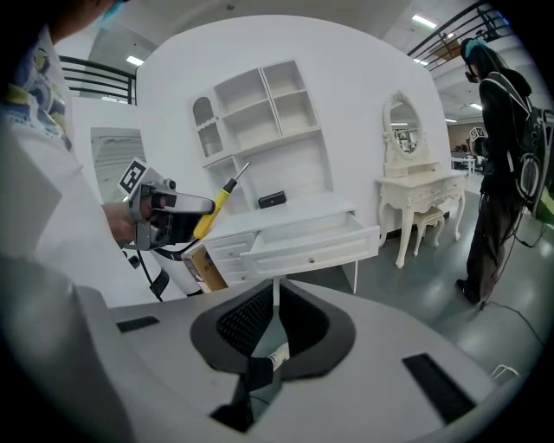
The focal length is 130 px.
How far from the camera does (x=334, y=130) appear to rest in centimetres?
97.9

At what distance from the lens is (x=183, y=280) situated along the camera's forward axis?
0.96 meters

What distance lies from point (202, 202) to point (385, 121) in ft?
5.26

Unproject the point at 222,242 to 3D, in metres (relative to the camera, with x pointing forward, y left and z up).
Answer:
(0.793, 0.367, -0.147)

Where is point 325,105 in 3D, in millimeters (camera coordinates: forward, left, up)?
(893, -396, 989)

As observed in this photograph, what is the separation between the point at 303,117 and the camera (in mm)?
981

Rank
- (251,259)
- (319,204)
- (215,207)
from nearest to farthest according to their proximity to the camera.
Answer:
(215,207)
(251,259)
(319,204)

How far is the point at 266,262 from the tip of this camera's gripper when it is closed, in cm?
46.1

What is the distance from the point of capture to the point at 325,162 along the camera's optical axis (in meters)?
0.97

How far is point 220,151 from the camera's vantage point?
0.92 meters

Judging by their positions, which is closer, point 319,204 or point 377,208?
point 319,204

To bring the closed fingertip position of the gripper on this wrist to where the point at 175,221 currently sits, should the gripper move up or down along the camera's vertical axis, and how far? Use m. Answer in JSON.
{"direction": "up", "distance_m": 0.050}

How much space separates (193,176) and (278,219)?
1171 millimetres

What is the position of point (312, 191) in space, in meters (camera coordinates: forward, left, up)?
(1.203, -0.317, 0.266)

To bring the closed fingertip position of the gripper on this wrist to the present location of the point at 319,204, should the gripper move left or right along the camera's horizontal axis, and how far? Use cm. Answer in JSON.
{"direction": "right", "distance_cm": 27.4}

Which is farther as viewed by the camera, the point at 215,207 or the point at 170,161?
the point at 170,161

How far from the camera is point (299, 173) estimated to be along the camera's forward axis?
1160 mm

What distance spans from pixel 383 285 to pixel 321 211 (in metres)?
0.88

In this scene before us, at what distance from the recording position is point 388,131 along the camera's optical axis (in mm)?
890

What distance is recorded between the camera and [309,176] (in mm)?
1161

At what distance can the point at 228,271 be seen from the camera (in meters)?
0.88

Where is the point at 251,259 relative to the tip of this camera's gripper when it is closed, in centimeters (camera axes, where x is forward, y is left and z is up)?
(44.0, 11.4, -11.8)

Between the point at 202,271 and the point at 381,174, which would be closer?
the point at 202,271

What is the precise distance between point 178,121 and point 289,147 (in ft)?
4.34

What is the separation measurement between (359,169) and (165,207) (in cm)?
139.7

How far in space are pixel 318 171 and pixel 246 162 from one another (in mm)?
676

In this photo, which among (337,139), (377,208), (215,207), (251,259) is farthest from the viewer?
(377,208)
